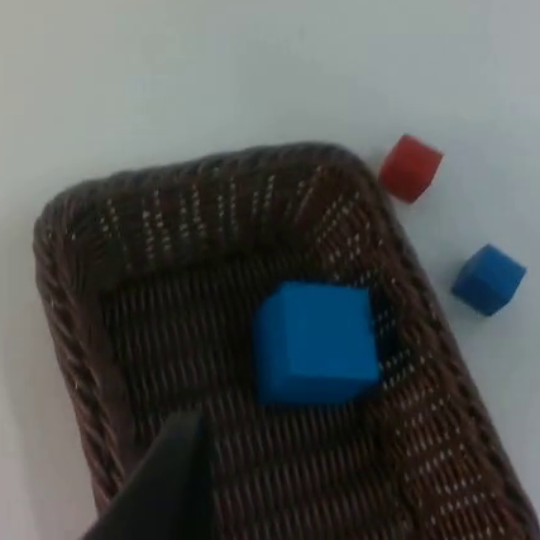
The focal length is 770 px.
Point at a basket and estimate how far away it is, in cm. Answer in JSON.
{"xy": [159, 261], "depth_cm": 44.9}
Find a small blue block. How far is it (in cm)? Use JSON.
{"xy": [315, 338], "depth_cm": 39.0}
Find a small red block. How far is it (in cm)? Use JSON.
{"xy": [407, 172], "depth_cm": 50.1}
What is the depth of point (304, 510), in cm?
40.8
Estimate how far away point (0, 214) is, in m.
0.457
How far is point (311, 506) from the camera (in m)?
0.410
